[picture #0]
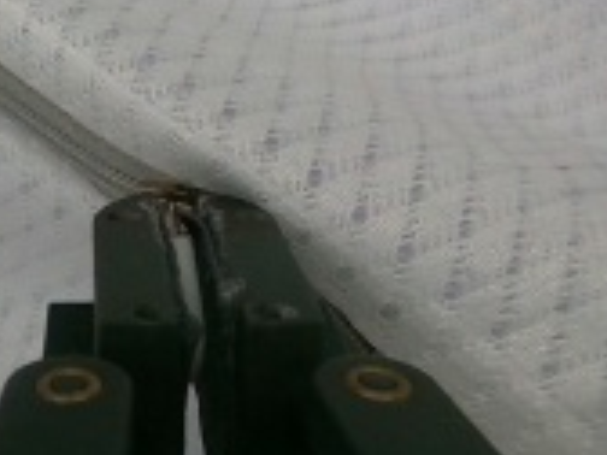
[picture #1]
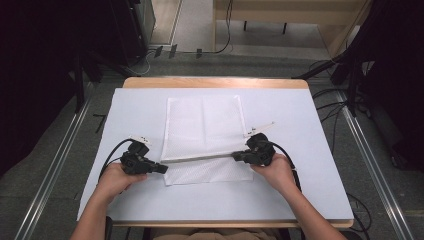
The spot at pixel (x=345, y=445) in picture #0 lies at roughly 2.6 inches from the camera.
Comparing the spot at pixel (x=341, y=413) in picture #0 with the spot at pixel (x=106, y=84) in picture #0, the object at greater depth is the spot at pixel (x=106, y=84) in picture #0.
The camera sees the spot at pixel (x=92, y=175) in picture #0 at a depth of 4.9 inches.
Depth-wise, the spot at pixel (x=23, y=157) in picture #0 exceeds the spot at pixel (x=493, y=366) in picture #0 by 1.3 inches.
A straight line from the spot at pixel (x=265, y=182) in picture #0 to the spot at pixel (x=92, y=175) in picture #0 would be 1.5 inches long.
